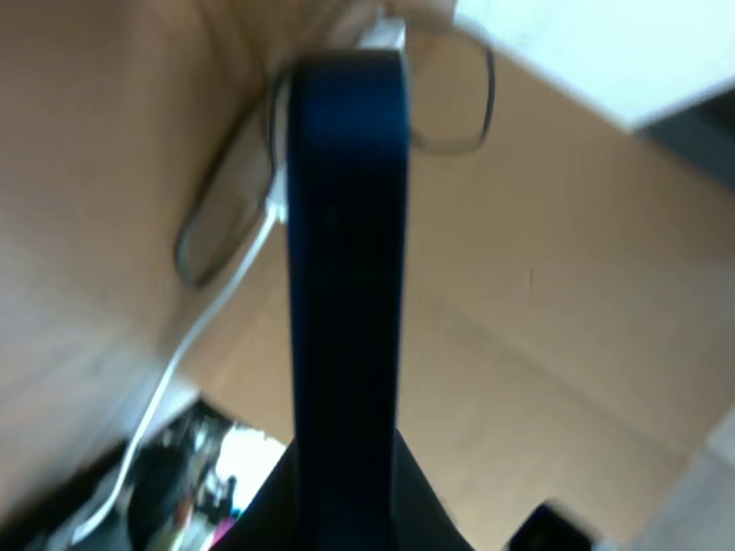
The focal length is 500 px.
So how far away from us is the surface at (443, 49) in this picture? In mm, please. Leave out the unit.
855
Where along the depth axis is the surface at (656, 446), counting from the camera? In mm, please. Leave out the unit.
874
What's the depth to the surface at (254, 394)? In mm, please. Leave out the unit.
931
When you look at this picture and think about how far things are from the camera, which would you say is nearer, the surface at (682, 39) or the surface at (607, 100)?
surface at (682, 39)
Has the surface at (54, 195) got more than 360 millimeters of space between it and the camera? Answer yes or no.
no
